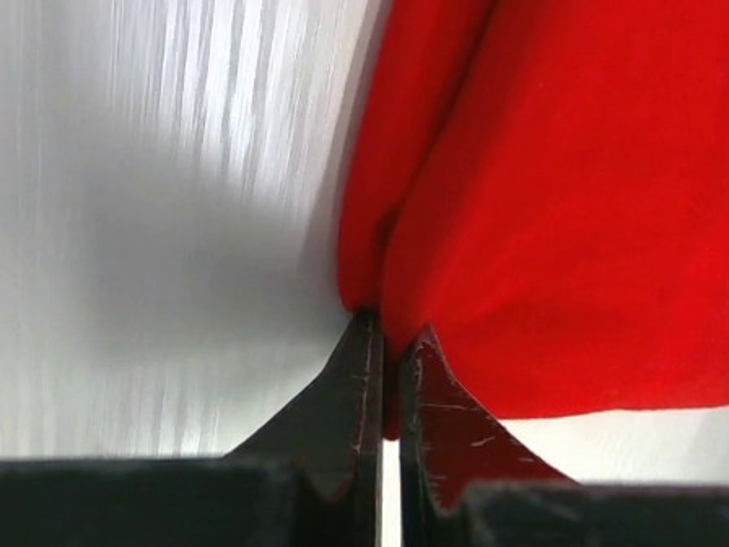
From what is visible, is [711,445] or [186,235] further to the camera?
[711,445]

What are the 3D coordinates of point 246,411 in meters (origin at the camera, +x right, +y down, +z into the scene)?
(-0.024, 0.028, 0.146)

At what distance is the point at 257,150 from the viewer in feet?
0.39

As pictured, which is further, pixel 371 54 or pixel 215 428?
pixel 215 428

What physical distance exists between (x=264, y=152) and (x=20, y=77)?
0.128 ft

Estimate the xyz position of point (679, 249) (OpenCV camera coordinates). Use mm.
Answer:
(80, -6, 174)

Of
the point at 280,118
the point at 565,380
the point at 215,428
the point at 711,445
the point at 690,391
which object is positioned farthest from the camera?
the point at 711,445

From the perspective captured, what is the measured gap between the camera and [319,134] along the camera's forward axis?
0.12 meters

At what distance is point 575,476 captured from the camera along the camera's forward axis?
23.3 cm

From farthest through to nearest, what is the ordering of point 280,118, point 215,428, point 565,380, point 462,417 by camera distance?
point 565,380 > point 215,428 > point 280,118 > point 462,417

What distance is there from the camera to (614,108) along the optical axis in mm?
138

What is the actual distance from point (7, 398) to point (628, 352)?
0.492 feet

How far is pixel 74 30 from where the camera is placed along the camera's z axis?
9.7 cm

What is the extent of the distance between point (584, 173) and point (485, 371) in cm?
5.3

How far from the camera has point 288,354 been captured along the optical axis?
14.5cm

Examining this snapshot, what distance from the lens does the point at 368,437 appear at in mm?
88

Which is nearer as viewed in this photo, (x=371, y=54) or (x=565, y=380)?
(x=371, y=54)

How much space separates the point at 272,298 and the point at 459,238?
3.8 cm

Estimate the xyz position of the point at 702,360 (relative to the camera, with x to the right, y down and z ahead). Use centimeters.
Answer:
(10.4, 2.7, 21.4)

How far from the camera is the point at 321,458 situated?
7.9 cm

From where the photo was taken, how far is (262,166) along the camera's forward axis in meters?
0.12

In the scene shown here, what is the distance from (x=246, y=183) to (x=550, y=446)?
142 mm
